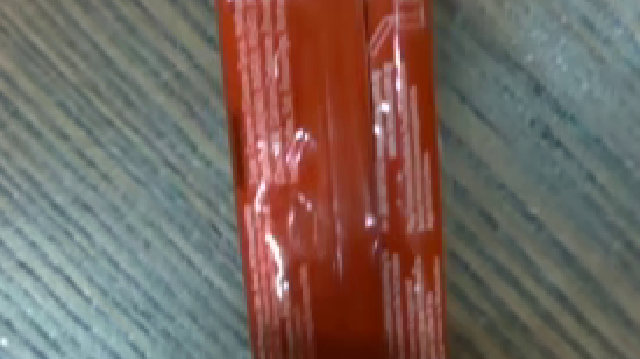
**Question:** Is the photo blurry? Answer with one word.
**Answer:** Yes

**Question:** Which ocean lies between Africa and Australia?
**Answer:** The Indian Ocean lies between Africa and Australia.

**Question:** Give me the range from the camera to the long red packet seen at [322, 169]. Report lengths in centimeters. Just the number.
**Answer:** 10.0

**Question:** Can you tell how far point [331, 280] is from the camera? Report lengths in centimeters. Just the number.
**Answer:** 10.2

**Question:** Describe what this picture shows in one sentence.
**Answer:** A shiny red wrapper with blurry pale printing lies on a grey-brown surface with a streaky wood-grain look.

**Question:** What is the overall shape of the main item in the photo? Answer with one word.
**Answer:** Rectangular

